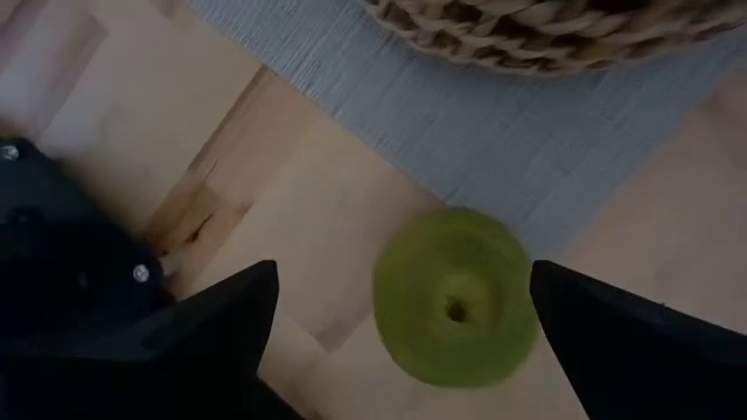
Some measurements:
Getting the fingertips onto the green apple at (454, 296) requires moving 1.2 inches to the right, 2.0 inches down and 2.9 inches forward.
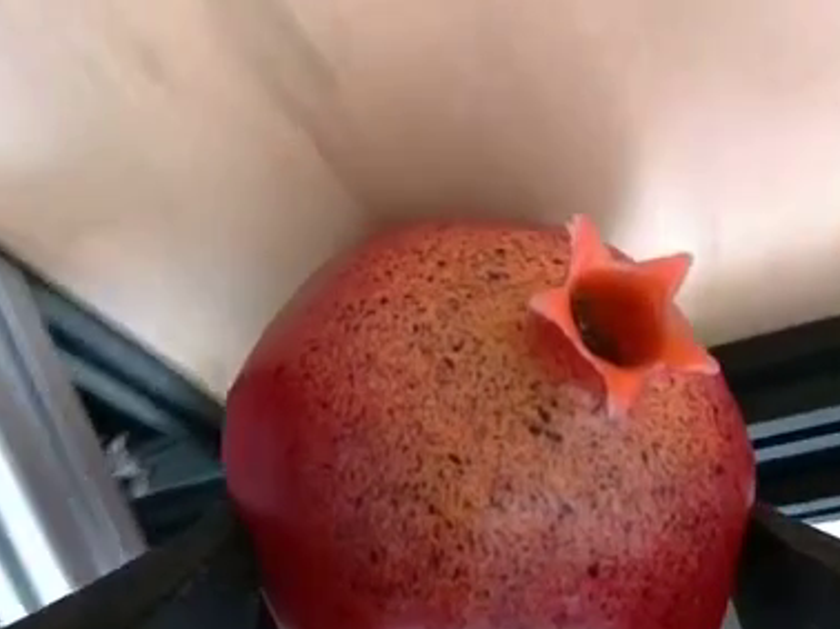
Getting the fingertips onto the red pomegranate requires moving 0.2 inches to the left, 0.8 inches up and 0.9 inches back.
